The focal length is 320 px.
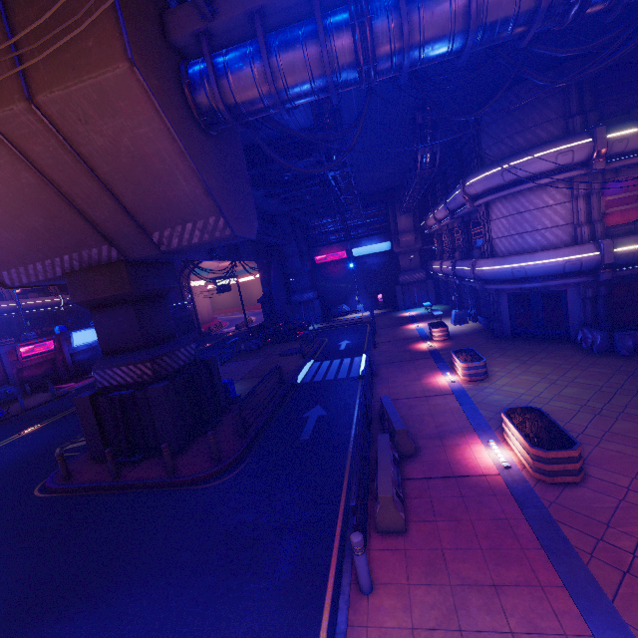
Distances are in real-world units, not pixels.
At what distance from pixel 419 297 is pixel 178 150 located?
1199 inches

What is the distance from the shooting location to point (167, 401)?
38.7 feet

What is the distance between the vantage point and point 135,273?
12.1 m

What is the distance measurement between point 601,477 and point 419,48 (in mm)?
11056

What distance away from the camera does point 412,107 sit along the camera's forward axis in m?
15.6

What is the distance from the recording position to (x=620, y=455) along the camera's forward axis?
7676 millimetres

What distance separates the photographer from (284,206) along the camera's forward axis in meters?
26.0

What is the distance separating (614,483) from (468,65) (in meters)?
15.1

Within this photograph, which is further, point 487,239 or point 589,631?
point 487,239

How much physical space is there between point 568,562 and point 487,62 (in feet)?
39.2

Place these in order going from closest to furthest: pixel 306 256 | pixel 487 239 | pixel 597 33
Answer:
1. pixel 597 33
2. pixel 487 239
3. pixel 306 256

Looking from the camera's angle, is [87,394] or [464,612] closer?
[464,612]

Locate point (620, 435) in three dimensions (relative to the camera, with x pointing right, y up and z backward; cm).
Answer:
(792, -305, -838)

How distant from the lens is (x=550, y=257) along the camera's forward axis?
48.1ft

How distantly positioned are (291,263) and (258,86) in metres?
28.3

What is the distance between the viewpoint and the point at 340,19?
25.9ft

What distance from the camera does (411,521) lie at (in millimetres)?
6910

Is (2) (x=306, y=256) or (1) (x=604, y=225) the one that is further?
(2) (x=306, y=256)

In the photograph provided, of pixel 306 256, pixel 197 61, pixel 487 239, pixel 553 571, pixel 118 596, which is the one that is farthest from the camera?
pixel 306 256

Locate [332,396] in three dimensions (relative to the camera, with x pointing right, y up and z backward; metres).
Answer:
(0.64, -3.69, -15.25)

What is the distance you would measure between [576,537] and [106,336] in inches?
603

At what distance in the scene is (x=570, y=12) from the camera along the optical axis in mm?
7559

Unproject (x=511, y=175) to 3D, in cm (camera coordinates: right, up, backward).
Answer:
(910, 675, -1505)
